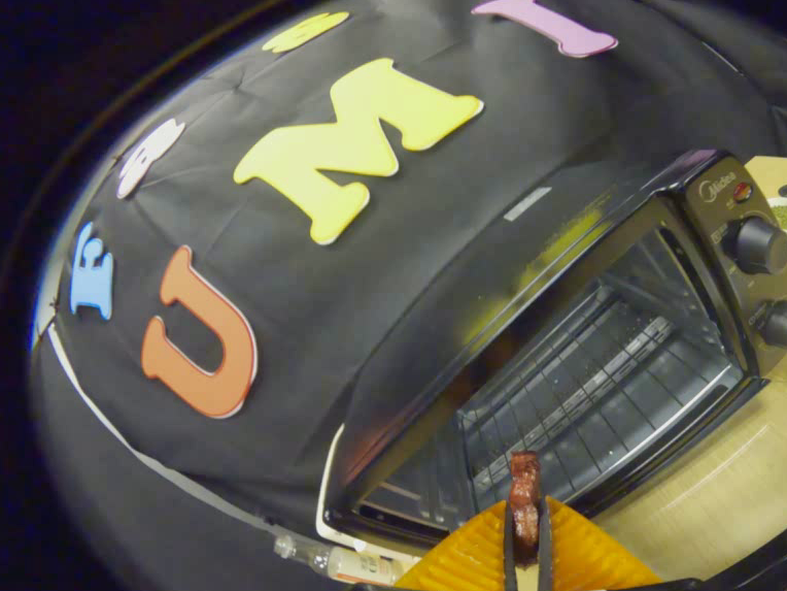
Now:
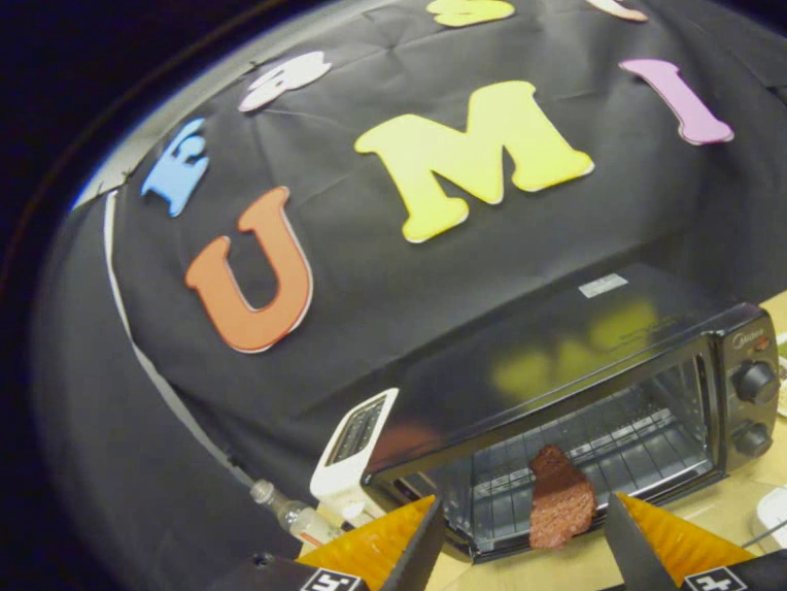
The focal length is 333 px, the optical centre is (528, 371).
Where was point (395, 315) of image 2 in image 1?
[340, 321]
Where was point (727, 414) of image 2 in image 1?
[736, 297]
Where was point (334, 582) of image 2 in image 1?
on the gripper
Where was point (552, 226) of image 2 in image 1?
[460, 174]
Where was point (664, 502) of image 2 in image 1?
[700, 437]
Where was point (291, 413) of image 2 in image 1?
[291, 457]
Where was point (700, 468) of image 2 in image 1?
[728, 379]
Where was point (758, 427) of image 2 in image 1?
[782, 306]
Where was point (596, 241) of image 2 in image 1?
[515, 174]
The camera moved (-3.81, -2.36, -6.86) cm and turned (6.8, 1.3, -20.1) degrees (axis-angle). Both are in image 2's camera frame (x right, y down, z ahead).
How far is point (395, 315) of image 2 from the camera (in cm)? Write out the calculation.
Match in image 1: (340, 321)
Lens distortion: too large to triangulate
Depth by eye ≈ 53.6 cm
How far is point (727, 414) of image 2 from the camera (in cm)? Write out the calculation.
Match in image 1: (736, 297)
Lens distortion: too large to triangulate
Depth by eye ≈ 22.5 cm
